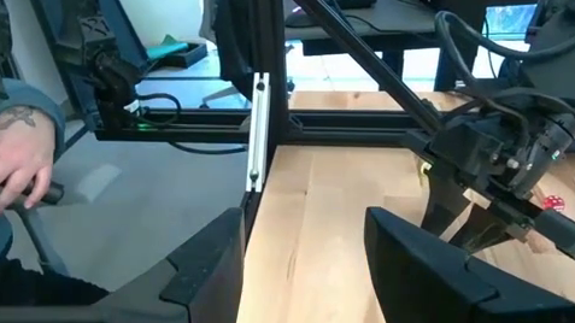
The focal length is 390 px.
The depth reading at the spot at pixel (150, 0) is 298.6 centimetres.
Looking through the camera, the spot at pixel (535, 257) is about 37.2 centimetres away.
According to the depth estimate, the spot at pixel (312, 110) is 60.0 centimetres from the camera.
